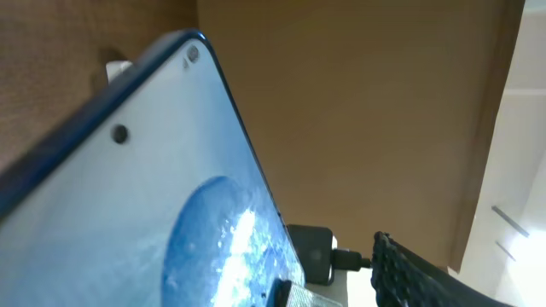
The up/down move of the end effector in its own frame that lines it up with the phone at (162, 217) is 3.3cm up.
With respect to the fingers, the phone at (162, 217) is located on the left.
Along the camera's viewing axis, the phone at (162, 217) is 6.0cm out.
